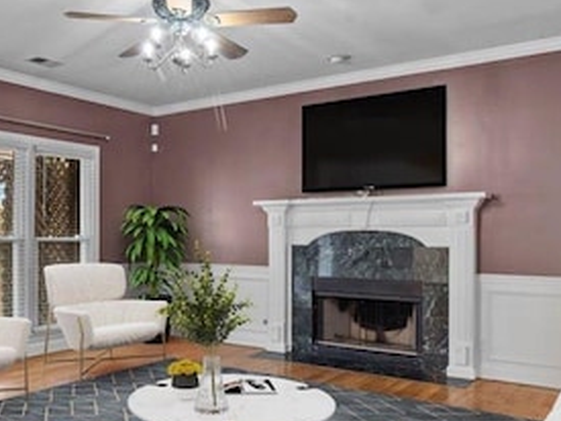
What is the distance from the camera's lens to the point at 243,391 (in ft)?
11.2

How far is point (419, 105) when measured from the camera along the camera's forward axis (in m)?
5.82

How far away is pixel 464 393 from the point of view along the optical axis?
4.90 m

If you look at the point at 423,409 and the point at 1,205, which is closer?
the point at 423,409

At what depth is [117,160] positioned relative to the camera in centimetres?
682

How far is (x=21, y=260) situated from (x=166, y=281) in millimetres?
1603

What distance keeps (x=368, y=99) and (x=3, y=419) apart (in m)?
4.19

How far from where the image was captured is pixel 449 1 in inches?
170

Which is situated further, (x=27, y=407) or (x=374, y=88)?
(x=374, y=88)

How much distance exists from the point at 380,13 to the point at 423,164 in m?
1.71

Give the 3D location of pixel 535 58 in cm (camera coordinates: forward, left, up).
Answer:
(539, -199, 121)

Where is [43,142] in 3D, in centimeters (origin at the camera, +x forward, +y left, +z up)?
(595, 236, 68)

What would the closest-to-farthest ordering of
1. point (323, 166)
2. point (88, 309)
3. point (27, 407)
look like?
1. point (27, 407)
2. point (88, 309)
3. point (323, 166)

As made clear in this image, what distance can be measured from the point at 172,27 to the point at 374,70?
8.99 feet

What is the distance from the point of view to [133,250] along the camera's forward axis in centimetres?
655

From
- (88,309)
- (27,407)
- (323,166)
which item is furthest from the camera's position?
(323,166)

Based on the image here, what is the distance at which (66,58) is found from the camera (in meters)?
5.25

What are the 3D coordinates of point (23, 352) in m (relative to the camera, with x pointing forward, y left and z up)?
(4.22, 1.84, -1.02)

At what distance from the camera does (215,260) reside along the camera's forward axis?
6878 mm

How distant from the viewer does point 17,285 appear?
5662mm

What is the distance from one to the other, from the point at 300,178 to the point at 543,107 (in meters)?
2.20

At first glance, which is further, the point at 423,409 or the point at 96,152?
the point at 96,152

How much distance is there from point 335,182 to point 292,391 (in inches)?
118
